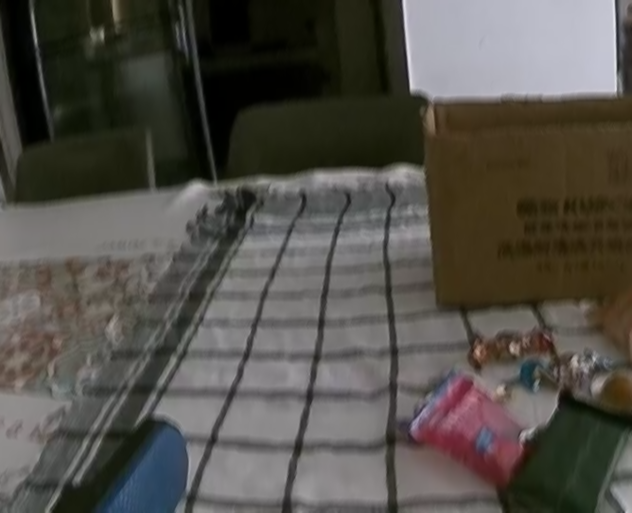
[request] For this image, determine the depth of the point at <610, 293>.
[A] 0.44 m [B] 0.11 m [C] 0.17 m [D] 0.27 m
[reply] A
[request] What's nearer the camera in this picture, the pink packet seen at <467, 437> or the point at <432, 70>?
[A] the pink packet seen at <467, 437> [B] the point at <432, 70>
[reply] A
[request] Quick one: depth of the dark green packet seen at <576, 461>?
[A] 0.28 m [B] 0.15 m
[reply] A
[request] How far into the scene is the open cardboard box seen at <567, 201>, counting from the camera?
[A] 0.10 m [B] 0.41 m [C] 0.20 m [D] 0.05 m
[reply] B
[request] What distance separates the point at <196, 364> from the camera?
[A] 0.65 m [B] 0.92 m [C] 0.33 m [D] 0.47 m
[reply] D
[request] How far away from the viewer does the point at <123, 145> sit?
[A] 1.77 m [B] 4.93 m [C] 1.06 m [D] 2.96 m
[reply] C
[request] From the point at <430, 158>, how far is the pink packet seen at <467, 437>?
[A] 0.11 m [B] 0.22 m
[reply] B
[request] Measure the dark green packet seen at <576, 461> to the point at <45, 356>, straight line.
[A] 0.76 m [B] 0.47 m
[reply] B
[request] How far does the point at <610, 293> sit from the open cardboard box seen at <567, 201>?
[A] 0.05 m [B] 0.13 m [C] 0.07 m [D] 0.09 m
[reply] D
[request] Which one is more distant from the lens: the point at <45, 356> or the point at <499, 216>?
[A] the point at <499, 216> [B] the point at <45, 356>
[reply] B
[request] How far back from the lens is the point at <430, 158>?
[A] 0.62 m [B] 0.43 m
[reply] B
